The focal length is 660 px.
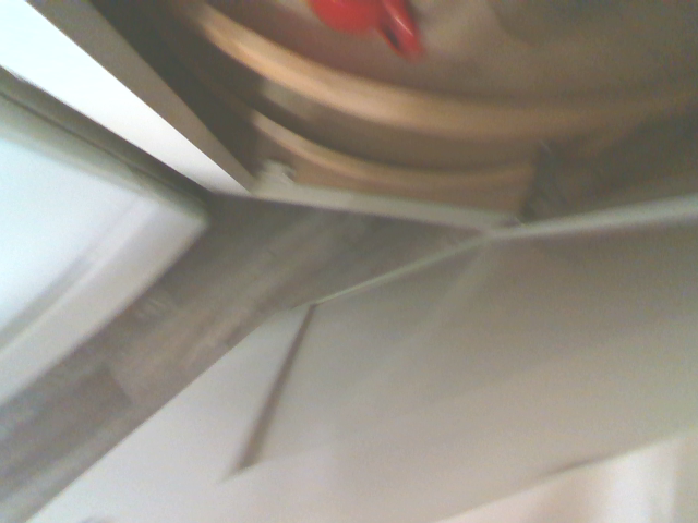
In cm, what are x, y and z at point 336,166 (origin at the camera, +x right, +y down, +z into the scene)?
(-1.6, -10.4, 75.9)

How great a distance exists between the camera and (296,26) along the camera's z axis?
1.525 ft

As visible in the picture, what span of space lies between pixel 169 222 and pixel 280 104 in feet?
0.64

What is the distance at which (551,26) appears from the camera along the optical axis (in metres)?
0.43

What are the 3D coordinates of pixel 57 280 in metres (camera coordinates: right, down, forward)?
(-0.247, 0.021, 0.562)

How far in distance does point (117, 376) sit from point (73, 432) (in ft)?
0.31

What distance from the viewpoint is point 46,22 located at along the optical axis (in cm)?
24.3

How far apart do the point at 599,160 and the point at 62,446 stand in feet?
2.54

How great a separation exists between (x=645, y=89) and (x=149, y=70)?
0.32 meters

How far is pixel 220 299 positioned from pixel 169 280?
0.237 ft

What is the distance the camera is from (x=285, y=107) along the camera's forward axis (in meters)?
0.76

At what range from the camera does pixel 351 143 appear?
76.6 centimetres

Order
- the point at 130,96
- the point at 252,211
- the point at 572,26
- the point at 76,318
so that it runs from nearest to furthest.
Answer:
the point at 130,96 → the point at 572,26 → the point at 76,318 → the point at 252,211

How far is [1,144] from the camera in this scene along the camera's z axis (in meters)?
0.35

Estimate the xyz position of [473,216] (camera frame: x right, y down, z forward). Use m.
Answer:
(0.153, -0.049, 0.818)

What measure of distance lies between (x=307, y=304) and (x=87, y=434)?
1.116 ft

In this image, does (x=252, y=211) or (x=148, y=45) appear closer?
(x=148, y=45)

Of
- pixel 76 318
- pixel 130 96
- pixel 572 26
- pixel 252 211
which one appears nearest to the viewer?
pixel 130 96

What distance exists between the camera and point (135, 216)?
1.903 ft

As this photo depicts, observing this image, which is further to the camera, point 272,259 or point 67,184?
point 272,259

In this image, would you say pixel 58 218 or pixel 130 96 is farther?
pixel 58 218

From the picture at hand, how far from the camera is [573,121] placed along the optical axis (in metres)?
0.44

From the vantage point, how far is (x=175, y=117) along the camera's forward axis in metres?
0.42
